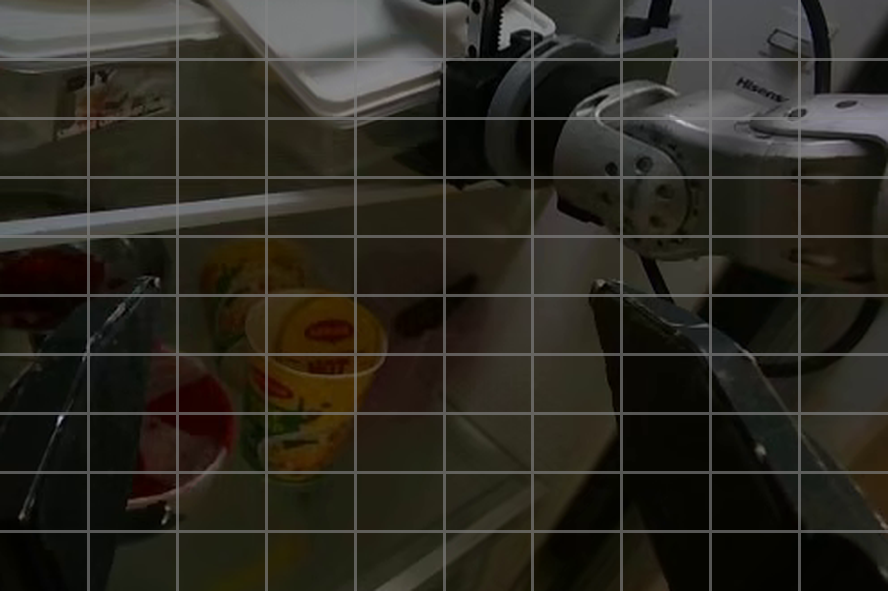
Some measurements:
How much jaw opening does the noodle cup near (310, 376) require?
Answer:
7.7 centimetres.
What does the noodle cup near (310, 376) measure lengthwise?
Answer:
11.9 centimetres.
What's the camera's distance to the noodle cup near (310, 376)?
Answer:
40.5 centimetres.
